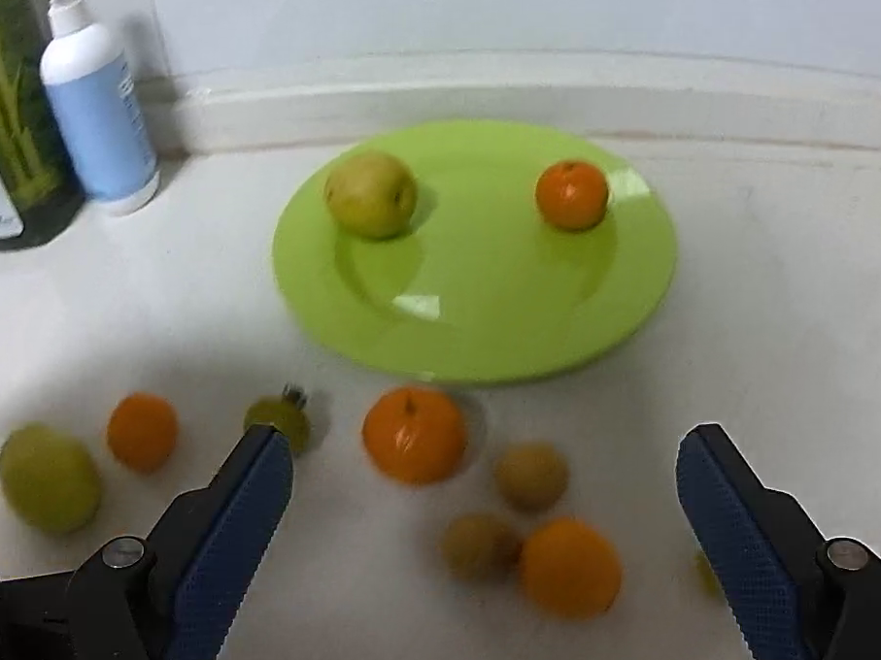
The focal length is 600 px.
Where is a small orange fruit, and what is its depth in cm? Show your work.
Location: (570, 190)
Endpoints: (535, 195), (608, 195)
Size in pixels = 608 - 535 = 73 px
Physical size ~ 4.1 cm
Depth = focal length * physical size / size in pixels = 600 * 4.1 / 73 = 33.7 cm
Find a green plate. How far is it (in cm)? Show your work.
Location: (489, 295)
Endpoints: (274, 239), (674, 264)
Size in pixels = sqrt((674 - 274)**2 + (264 - 239)**2) = 401 px
Physical size ~ 21.7 cm
Depth = focal length * physical size / size in pixels = 600 * 21.7 / 401 = 32.5 cm
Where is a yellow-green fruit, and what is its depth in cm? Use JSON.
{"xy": [47, 471], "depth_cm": 18.5}
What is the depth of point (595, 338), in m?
0.268
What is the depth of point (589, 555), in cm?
18.3
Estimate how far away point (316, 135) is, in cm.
42.7
